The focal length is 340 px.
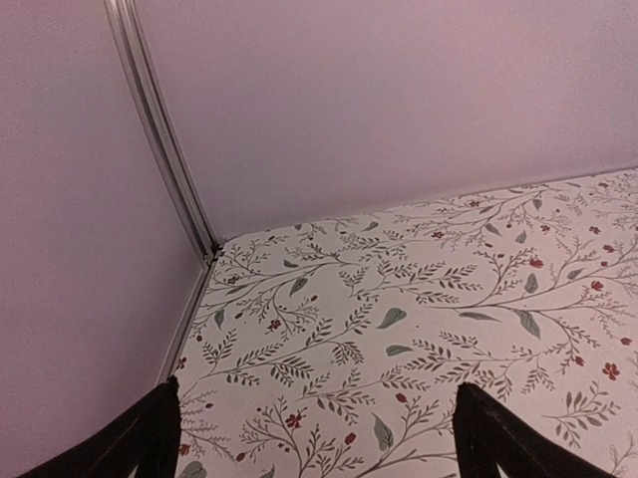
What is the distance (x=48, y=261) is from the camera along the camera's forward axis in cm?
22.8

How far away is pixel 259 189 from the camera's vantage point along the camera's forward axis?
1.627 ft

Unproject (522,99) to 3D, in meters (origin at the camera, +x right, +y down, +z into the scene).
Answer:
(0.303, -0.198, 0.408)

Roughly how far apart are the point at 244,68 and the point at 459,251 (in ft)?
1.162

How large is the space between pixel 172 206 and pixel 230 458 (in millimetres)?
360

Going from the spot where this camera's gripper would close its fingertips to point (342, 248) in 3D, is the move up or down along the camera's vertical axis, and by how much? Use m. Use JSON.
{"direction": "up", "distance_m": 0.034}

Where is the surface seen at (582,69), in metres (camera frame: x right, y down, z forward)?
(0.413, -0.257, 0.371)

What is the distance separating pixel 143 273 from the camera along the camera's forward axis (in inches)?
14.54

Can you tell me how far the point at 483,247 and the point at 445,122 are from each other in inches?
7.36

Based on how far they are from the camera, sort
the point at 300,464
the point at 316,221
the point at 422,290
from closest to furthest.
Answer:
the point at 300,464 → the point at 422,290 → the point at 316,221

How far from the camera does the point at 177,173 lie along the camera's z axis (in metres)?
0.465

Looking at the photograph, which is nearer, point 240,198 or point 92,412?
point 92,412

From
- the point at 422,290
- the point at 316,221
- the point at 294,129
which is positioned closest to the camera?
the point at 422,290

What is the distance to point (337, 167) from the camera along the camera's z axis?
0.477m

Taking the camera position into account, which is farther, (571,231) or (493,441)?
(571,231)

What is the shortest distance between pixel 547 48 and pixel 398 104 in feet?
0.833

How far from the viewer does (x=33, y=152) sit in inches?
8.71

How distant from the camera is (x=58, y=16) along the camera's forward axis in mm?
240

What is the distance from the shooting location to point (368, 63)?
401 mm

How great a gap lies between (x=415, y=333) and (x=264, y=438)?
15.8cm

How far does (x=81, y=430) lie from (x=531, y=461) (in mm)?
316

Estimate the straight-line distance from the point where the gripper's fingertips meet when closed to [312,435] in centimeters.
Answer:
16.7

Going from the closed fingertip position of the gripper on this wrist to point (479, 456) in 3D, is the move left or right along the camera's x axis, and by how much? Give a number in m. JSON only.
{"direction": "right", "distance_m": 0.047}

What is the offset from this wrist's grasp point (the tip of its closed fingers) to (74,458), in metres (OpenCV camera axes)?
(-0.052, -0.004, -0.045)

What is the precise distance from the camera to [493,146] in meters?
0.449

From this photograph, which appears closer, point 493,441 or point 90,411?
point 493,441

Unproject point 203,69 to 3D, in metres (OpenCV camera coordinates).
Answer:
(-0.151, -0.223, 0.405)
